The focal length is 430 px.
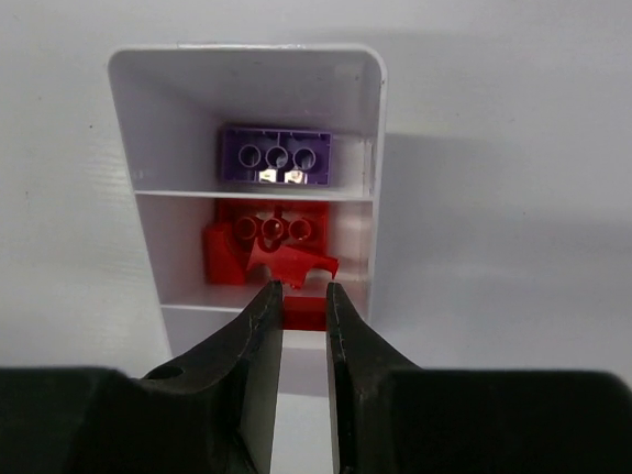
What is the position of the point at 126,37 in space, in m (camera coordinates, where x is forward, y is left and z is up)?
(0.279, 0.122, 0.129)

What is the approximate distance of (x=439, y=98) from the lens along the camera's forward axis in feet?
0.867

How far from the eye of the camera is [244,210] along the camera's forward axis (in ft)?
0.846

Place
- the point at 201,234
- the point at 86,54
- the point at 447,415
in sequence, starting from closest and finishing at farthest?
the point at 447,415, the point at 201,234, the point at 86,54

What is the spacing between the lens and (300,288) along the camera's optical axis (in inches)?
9.26

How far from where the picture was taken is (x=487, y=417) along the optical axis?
0.031 m

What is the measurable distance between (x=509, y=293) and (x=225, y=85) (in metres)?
0.206

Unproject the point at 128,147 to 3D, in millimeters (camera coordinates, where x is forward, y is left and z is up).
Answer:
(160, 70, 33)

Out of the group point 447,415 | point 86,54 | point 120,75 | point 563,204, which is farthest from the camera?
point 86,54

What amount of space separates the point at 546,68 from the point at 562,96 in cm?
1.9

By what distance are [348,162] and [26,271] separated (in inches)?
9.12

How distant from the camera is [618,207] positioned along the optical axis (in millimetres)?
259

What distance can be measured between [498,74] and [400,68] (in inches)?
2.33

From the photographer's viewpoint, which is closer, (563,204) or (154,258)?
(154,258)

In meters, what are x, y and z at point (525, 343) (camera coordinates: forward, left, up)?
(0.269, -0.132, -0.067)

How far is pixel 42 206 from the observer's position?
292 millimetres

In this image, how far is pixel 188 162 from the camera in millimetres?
214

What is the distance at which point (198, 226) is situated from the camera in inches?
9.16

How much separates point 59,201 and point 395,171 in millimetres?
224

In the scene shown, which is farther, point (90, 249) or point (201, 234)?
point (90, 249)

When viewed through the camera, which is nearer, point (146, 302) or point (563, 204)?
point (563, 204)

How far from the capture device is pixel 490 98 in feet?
0.858
